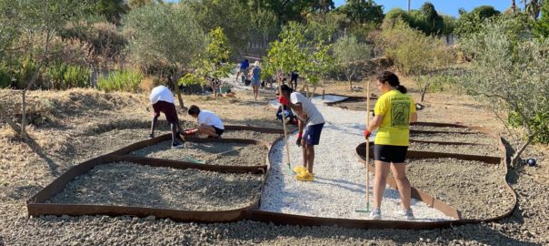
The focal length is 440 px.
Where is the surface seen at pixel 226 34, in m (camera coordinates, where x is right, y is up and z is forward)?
(-2.68, 4.97, 24.80)

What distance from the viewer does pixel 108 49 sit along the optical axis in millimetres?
19234

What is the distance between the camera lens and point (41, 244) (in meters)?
3.91

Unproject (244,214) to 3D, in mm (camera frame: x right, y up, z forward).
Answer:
(-302, -934, 4520)

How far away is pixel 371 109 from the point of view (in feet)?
44.3

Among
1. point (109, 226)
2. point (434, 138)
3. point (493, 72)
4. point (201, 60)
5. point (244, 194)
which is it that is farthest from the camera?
point (201, 60)

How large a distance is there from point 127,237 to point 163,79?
40.1ft

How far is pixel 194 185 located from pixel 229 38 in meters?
20.2

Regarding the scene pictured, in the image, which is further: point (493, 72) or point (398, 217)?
point (493, 72)

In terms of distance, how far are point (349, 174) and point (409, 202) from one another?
1767mm

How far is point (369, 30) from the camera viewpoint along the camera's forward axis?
35281mm

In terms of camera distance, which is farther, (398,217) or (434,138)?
(434,138)

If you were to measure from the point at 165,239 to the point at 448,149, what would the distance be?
5.92 meters

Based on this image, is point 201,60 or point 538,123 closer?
point 538,123

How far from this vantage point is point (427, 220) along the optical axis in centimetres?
473

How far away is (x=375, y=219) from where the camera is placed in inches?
181

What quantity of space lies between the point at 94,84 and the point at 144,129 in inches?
250

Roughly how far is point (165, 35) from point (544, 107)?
8034 millimetres

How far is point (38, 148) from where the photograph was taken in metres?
6.73

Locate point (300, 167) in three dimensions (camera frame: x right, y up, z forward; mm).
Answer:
(367, -624, 6254)

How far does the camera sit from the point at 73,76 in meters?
12.5

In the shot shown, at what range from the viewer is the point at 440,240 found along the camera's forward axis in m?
4.28

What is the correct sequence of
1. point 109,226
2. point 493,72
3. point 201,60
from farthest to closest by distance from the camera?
point 201,60, point 493,72, point 109,226
